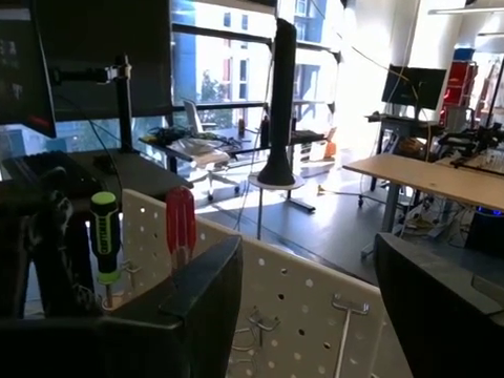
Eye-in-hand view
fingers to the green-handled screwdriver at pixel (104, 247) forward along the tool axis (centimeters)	21.7
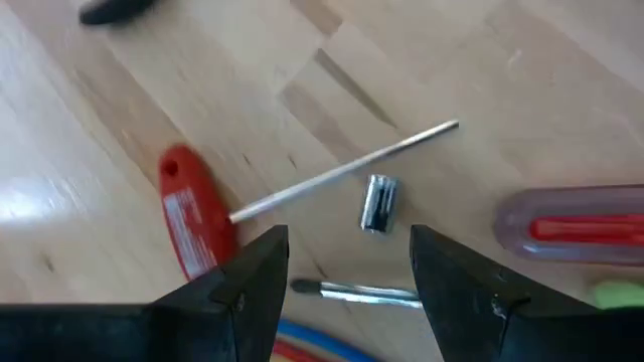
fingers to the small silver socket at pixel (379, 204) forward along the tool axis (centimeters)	1.7
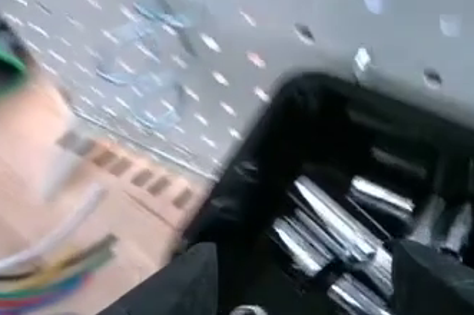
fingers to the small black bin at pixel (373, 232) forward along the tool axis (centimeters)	6.8
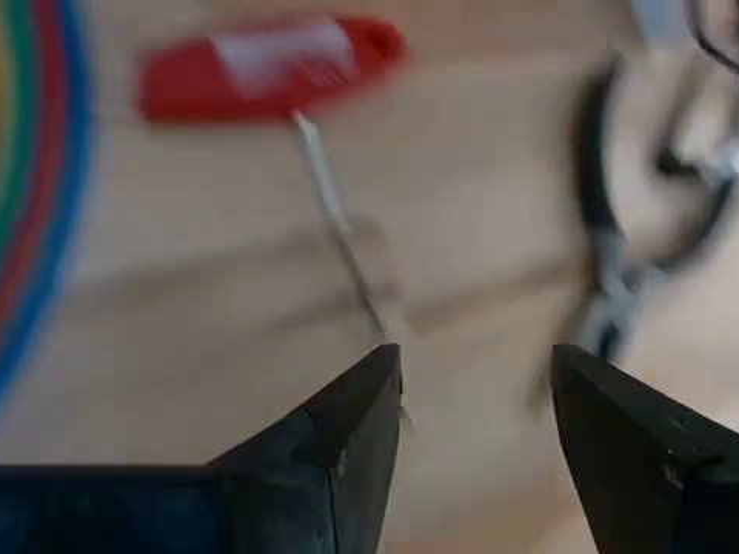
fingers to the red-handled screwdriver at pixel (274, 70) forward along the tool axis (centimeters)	5.4
